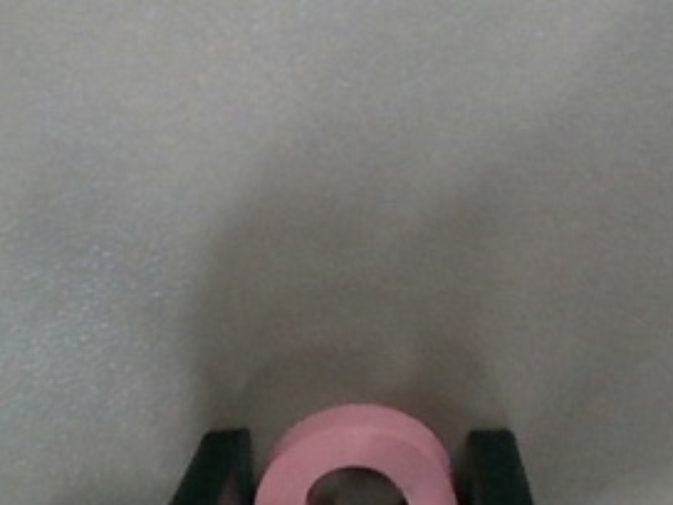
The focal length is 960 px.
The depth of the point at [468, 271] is 0.152 m.
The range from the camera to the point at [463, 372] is 0.156 m.
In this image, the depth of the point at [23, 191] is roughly 0.157 m.
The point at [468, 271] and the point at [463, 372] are 0.017 m apart.
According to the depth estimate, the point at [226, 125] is 0.150 m from the camera.
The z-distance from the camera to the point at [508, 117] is 0.145 m.
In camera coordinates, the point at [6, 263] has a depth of 0.160 m.
